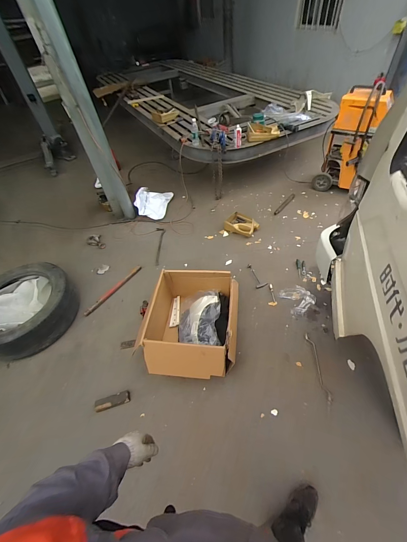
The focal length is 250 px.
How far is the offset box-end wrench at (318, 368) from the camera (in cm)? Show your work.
Opposite edges: (307, 333), (330, 404)
True size across the line of sight ≈ 44.8 cm
Apparent size = √((330 − 307)² + (404 − 333)²) = 75 px
Depth = focal length × true size / apparent size = 250 × 44.8 / 75 = 149.3 cm
